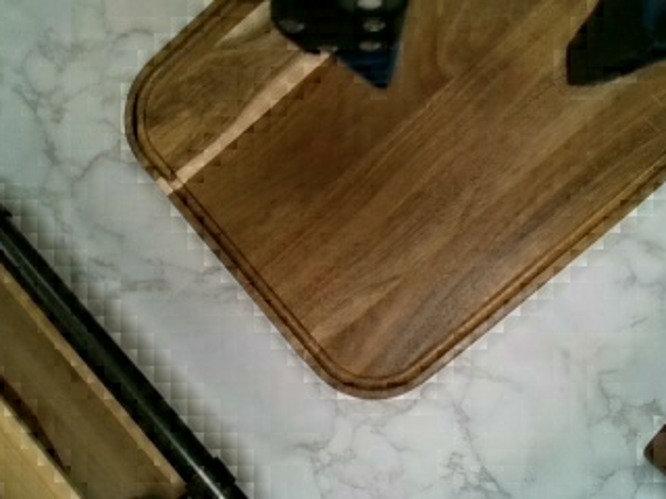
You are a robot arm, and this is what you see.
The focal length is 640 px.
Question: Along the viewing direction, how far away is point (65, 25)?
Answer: 51.0 cm

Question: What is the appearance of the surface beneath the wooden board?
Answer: White marble pattern with grey veining.

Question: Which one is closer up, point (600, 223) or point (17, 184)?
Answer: point (600, 223)

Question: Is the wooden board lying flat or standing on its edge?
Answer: Lying flat.

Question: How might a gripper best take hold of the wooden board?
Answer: Grasp it by an edge.

